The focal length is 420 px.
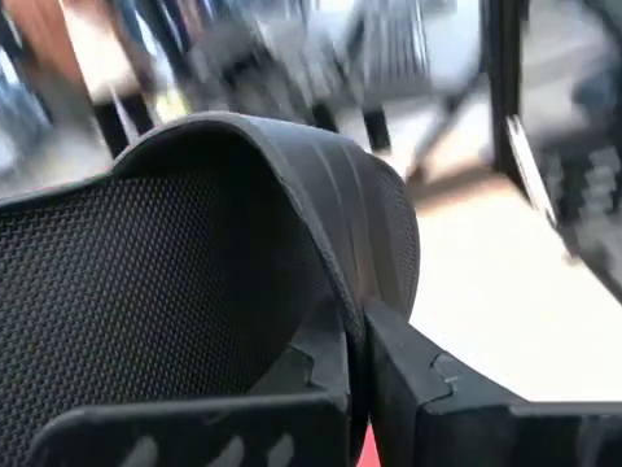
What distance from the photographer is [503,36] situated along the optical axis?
0.57 meters

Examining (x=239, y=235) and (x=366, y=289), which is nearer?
(x=366, y=289)

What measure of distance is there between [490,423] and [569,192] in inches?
34.57

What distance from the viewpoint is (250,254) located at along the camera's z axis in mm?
147

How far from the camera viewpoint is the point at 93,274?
0.12 m

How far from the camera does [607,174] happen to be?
0.76 metres

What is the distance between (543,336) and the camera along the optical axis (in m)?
0.51

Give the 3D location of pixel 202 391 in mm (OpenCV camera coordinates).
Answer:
(-34, 50, 131)

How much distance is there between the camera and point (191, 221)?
13.8cm

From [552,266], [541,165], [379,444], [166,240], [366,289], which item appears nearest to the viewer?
[379,444]

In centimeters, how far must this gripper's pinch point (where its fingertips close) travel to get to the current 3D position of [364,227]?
2.7

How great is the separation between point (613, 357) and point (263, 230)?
0.50m

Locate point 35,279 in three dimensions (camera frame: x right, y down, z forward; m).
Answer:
(-0.074, 0.012, 0.113)

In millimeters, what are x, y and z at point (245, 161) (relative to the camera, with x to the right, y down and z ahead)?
(-22, -24, 142)

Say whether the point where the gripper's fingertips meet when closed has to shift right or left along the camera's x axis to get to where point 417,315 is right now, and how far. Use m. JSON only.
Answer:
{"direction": "right", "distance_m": 0.139}

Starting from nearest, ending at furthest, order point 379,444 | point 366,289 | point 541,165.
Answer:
point 379,444
point 366,289
point 541,165

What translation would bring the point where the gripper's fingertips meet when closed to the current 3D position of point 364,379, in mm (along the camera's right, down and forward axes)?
(0, 11, -21)

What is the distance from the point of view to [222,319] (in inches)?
5.50

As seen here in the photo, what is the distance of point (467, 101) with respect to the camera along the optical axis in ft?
2.07

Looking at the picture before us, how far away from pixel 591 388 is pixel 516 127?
399 millimetres

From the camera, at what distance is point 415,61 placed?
0.97m

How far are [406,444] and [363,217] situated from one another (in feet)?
0.23

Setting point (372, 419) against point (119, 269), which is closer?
point (372, 419)

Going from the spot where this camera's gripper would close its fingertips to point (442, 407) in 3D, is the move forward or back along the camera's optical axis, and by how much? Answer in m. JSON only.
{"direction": "back", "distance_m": 0.054}

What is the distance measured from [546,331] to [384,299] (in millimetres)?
484

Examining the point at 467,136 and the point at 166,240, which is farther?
the point at 467,136

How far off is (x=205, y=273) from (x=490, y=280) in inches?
21.25
